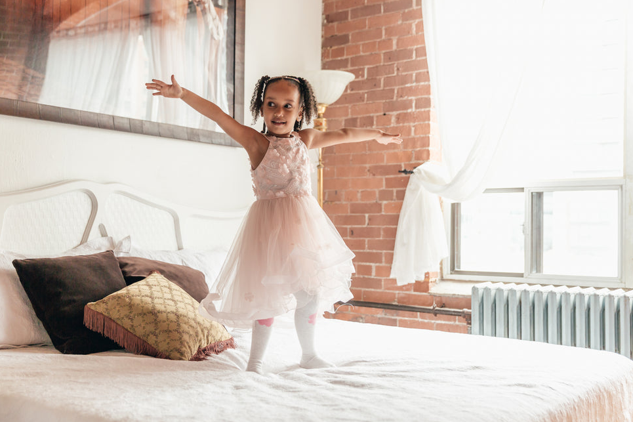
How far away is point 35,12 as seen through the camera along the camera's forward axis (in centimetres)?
235

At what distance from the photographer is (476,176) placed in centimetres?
319

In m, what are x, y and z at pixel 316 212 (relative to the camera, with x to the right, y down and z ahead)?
(0.00, 0.01, 1.97)

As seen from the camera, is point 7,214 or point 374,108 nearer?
point 7,214

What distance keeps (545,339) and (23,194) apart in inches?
96.6

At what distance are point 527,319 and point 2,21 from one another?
2.66 m

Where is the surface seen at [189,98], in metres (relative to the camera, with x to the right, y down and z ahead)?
(-0.43, -0.38, 1.97)

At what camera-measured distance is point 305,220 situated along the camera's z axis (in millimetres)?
1914

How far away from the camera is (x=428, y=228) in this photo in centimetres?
329

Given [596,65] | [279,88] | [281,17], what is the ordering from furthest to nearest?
[281,17]
[596,65]
[279,88]

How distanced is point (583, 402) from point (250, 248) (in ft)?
3.46

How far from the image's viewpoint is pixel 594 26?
10.0 ft

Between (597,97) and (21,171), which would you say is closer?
(21,171)

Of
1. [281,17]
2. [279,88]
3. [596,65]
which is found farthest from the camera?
[281,17]

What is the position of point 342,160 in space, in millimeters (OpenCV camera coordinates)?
(171, -330, 3797)

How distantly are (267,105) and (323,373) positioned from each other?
926 millimetres

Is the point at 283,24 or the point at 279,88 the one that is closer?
the point at 279,88

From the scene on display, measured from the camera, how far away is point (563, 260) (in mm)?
3151

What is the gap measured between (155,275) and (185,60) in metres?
1.29

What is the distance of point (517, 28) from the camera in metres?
3.11

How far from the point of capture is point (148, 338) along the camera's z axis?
1906mm

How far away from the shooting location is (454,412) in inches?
51.8

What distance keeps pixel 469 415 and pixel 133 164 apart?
6.48 ft
